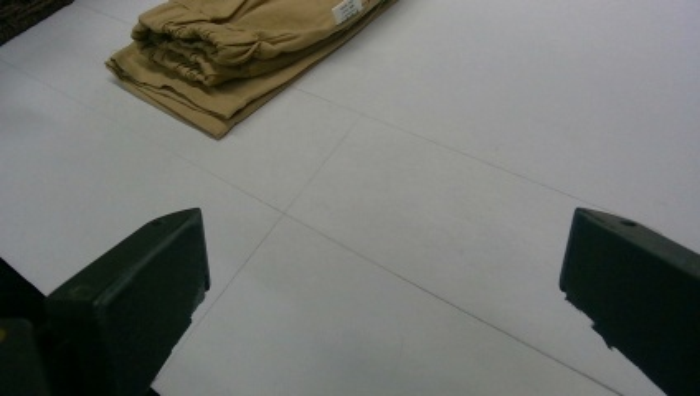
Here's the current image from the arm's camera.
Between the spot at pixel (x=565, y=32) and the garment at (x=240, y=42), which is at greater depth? The spot at pixel (x=565, y=32), it's more distant.
